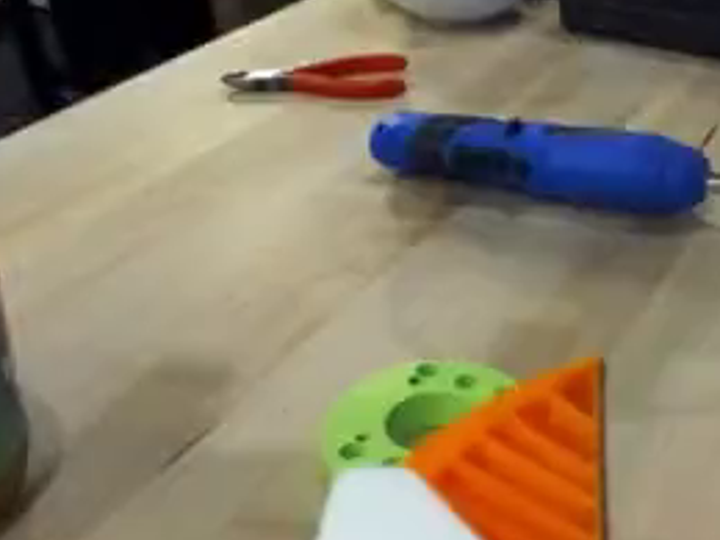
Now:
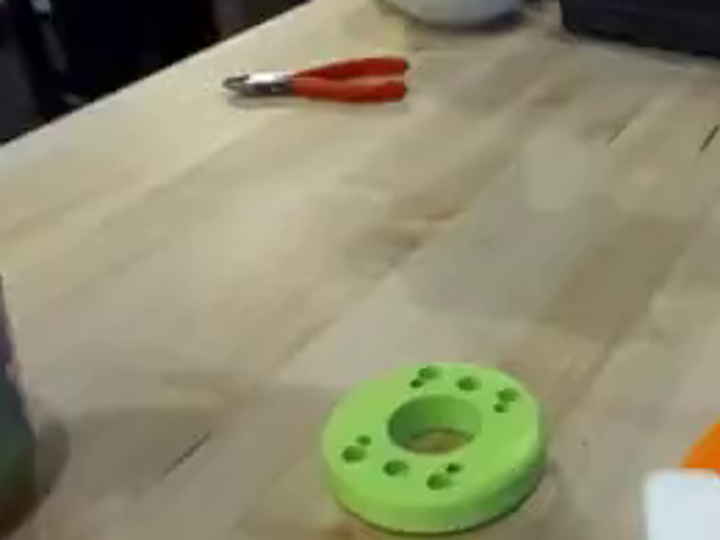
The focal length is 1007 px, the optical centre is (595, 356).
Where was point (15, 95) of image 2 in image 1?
[12, 90]
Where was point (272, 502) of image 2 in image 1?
[269, 499]
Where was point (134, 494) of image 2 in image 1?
[130, 490]
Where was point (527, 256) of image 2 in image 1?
[525, 254]
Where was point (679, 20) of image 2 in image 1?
[678, 19]
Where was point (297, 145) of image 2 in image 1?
[295, 141]
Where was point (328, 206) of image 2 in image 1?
[325, 203]
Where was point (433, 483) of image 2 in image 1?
hidden
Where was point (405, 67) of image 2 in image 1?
[404, 65]
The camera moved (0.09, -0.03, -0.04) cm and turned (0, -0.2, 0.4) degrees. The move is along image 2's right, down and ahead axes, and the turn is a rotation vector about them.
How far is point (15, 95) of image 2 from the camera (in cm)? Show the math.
In image 1: (12, 90)
Lens distortion: small
With the camera's turn undone = (12, 90) rotated by (0, 0.2, -0.4) degrees = (15, 95)
Shift in x = 15 - 15 = 0 px, too small to triangulate
Estimated depth ~ 280.0 cm
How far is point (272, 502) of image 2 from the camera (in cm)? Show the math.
In image 1: (269, 499)
Lens distortion: small
With the camera's turn undone = (269, 499) rotated by (0, 0.2, -0.4) degrees = (274, 501)
Shift in x = 274 - 272 = 2 px, too small to triangulate
Estimated depth ~ 40.0 cm
